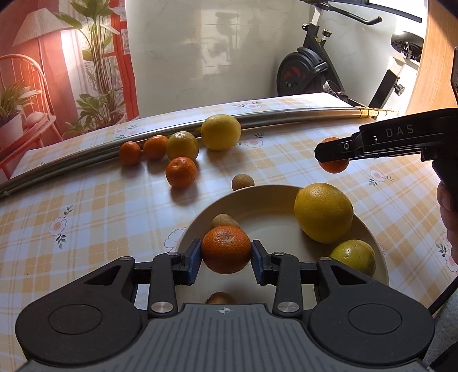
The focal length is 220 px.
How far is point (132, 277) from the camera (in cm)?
8.3
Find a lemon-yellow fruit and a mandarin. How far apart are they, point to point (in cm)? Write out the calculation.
Lemon-yellow fruit: pixel (323, 211), depth ≈ 17.7 cm
Mandarin: pixel (226, 247), depth ≈ 13.3 cm
Offset across the image ≈ 8.9 cm
Depth offset = 17.7 - 13.3 = 4.4 cm
Total distance = sqrt(offset across the image^2 + depth offset^2) = sqrt(8.9^2 + 4.4^2) = 9.9 cm
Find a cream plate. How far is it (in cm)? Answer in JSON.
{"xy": [263, 211], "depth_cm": 23.0}
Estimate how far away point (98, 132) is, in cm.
39.3
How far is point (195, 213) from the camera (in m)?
0.240
